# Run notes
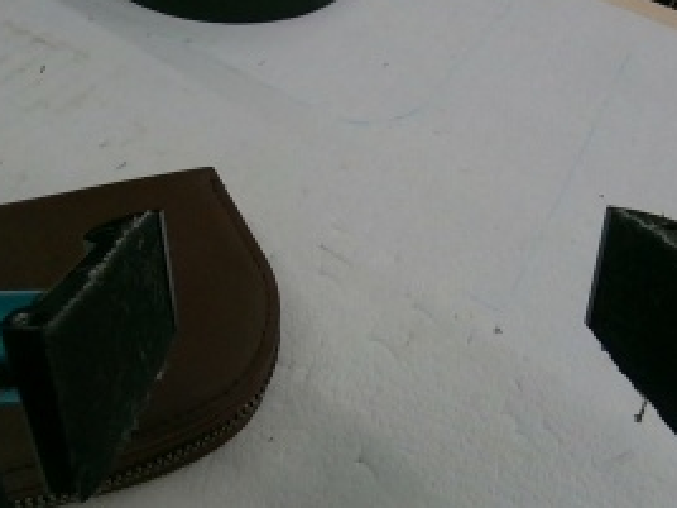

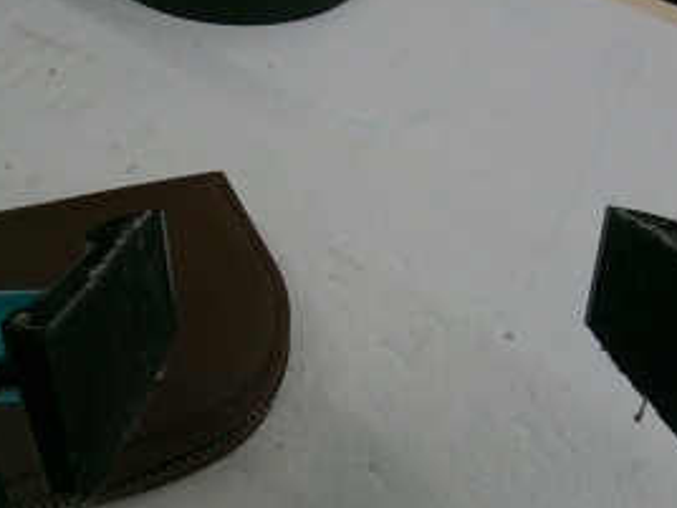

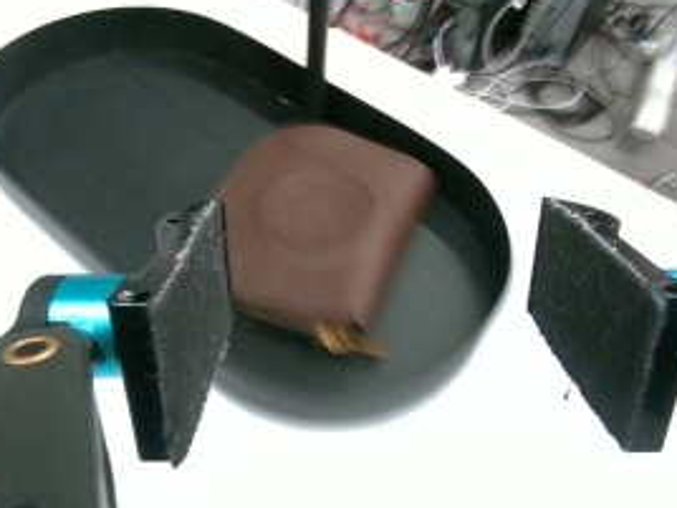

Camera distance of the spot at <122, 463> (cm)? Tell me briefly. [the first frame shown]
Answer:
12.4 centimeters, roughly.
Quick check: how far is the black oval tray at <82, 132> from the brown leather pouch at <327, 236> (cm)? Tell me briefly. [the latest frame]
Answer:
It comes to 16.5 centimeters.
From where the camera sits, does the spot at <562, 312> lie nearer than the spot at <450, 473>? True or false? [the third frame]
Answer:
true
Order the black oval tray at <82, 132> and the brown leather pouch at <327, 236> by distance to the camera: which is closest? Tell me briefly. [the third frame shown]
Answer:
The brown leather pouch is nearer the lens.
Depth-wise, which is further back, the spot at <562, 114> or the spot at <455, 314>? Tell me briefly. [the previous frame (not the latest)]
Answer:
The spot at <562, 114> is the farther one.
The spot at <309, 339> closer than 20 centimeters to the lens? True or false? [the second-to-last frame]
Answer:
true
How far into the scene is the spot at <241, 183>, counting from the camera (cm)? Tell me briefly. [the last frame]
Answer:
Depth: 24.6 centimeters.
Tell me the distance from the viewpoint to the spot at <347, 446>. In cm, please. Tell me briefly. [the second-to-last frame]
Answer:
Roughly 15.1 centimeters.
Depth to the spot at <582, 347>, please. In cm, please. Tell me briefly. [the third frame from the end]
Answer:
The spot at <582, 347> sits about 17.9 centimeters away.
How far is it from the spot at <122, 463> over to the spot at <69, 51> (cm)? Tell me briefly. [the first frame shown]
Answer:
roughly 20.1 centimeters
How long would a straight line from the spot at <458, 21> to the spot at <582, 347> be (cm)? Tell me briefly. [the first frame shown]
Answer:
19.9 centimeters
